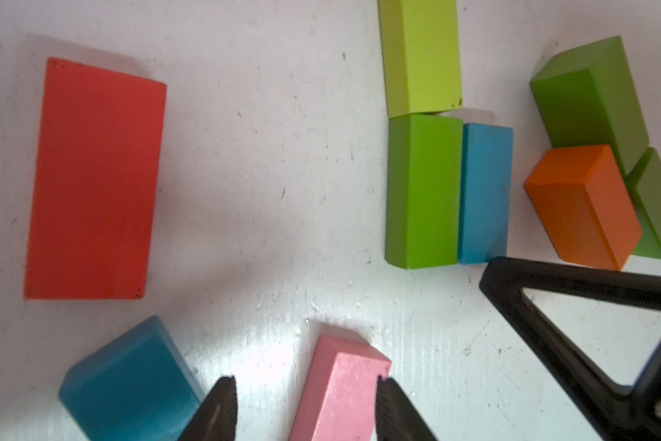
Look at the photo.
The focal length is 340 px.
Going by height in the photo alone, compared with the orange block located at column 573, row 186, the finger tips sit lower.
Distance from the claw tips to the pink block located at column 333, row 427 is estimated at 0.05 m.
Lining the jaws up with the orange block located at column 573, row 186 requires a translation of 0.13 m right and 0.02 m up.
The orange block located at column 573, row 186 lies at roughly 0.17 m from the camera.
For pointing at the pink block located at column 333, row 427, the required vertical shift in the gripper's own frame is down.
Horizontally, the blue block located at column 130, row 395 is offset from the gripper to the left.
